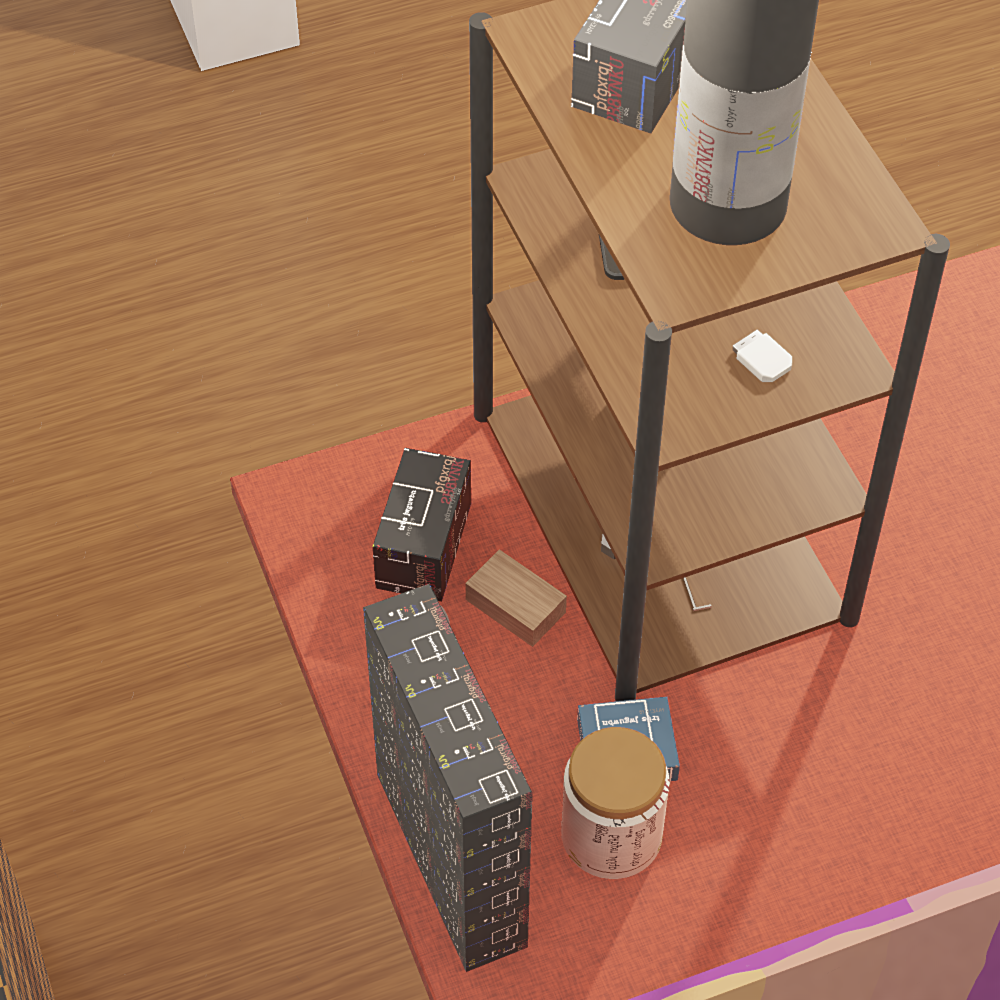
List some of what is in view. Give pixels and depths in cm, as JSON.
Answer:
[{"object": "block", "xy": [515, 598], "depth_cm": 209.1}, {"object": "box", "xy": [422, 522], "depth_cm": 208.7}]

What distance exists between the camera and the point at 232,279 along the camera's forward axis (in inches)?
132.51

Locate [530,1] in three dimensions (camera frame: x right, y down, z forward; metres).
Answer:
(0.049, -0.802, 3.708)

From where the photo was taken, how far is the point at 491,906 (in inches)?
71.98

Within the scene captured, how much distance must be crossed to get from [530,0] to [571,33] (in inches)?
76.31

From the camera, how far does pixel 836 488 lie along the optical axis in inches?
77.97

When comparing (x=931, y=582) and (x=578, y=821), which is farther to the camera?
(x=931, y=582)

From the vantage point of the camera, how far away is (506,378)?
3.260 metres

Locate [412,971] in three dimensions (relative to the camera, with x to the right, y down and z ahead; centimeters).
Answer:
(-10.4, 56.0, 274.0)

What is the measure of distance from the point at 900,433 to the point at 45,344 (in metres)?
1.735

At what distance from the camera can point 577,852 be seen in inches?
76.43

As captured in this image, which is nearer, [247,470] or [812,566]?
[812,566]

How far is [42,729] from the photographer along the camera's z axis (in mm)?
2929

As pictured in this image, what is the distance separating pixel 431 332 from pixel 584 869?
4.830 feet

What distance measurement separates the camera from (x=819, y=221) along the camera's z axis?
1706 millimetres

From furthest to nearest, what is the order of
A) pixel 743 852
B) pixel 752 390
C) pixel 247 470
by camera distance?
pixel 247 470
pixel 743 852
pixel 752 390

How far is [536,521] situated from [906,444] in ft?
1.214

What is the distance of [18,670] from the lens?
9.776 feet
